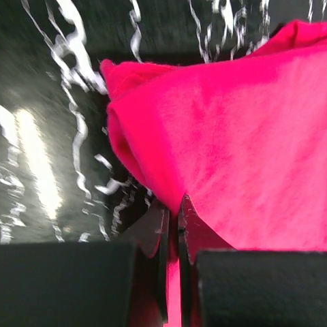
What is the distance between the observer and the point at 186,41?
0.581 ft

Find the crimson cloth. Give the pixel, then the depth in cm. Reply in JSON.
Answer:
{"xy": [253, 150], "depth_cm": 19.2}

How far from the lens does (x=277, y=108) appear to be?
187mm

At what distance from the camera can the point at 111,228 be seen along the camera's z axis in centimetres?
21.0

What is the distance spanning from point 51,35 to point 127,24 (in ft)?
0.148

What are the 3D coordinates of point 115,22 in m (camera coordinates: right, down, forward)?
(-0.029, -0.086, 0.163)

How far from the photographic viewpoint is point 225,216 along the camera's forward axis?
19.8 cm

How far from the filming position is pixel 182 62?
0.596 feet

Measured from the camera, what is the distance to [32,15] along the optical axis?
15.2 cm

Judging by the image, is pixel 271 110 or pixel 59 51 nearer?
pixel 59 51

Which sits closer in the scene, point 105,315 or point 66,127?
point 105,315

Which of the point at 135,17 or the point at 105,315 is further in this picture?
the point at 135,17

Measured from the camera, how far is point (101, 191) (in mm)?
198

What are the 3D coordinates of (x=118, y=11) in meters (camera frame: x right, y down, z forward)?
(-0.027, -0.092, 0.162)

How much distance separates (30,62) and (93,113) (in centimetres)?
4.5

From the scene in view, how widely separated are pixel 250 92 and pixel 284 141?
58 mm

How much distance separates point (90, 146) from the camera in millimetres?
185

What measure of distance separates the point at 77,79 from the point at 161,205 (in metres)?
0.100
